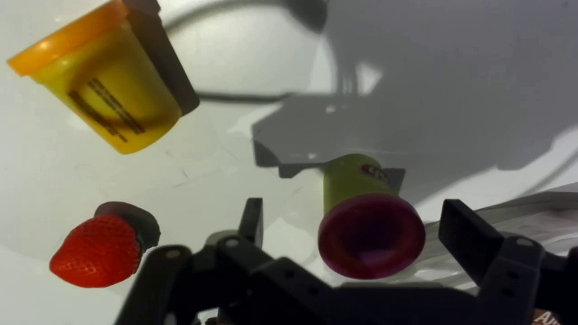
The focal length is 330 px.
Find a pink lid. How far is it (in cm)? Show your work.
Position in the image: (372, 230)
Endpoints: (318, 245), (424, 227)
Span in the image = √((424 - 318)² + (245 - 227)²) = 108 px
Actual span ≈ 5.2 cm
Distance from the camera = focal length × actual span / span in the image = 330 × 5.2 / 108 = 15.9 cm
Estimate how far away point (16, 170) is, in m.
0.203
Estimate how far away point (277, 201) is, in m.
0.217
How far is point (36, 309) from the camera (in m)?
0.274
